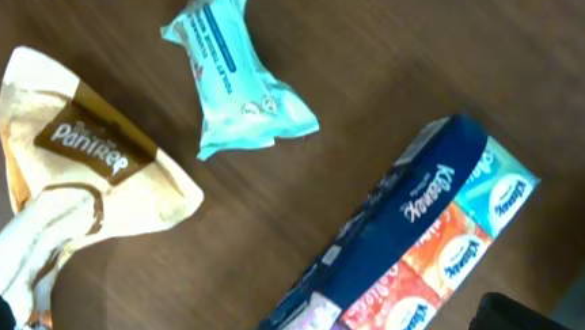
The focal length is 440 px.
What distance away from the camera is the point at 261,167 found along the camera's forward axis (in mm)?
328

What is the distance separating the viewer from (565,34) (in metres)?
0.396

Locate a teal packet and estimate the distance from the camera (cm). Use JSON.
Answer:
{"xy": [236, 61], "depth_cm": 28.0}

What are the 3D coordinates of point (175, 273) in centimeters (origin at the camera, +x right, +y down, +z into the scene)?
(-8.3, 7.7, 30.8)

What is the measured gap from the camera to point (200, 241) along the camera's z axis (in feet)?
1.029

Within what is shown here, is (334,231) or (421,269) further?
(334,231)

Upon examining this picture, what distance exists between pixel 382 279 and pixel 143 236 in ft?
0.539

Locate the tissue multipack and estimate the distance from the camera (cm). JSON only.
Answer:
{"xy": [395, 285], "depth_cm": 28.0}

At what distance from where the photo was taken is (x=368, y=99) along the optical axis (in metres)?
0.352

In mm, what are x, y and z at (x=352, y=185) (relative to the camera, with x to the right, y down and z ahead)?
(45, 16, 342)

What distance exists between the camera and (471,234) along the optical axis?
0.295 m

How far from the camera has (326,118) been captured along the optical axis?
1.125ft

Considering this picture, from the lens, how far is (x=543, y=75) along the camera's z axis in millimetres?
387

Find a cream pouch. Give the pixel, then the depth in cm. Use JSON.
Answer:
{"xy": [83, 163], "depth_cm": 26.1}

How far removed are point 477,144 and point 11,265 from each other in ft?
0.993

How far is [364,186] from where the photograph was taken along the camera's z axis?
34.4cm

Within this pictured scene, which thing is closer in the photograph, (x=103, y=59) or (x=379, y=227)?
(x=379, y=227)

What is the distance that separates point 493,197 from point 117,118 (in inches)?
10.09

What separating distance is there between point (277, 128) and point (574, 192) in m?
0.266

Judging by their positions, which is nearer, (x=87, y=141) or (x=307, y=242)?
(x=87, y=141)
